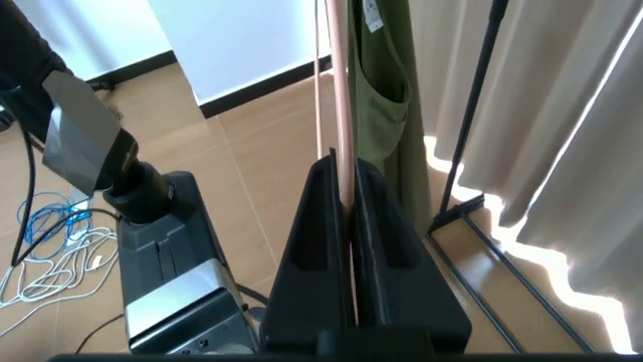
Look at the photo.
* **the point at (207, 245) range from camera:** 0.476 m
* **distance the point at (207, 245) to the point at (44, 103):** 0.257 m
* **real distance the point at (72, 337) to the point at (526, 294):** 1.515 m
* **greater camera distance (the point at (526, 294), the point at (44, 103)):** The point at (526, 294)
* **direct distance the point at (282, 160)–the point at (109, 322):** 0.900 m
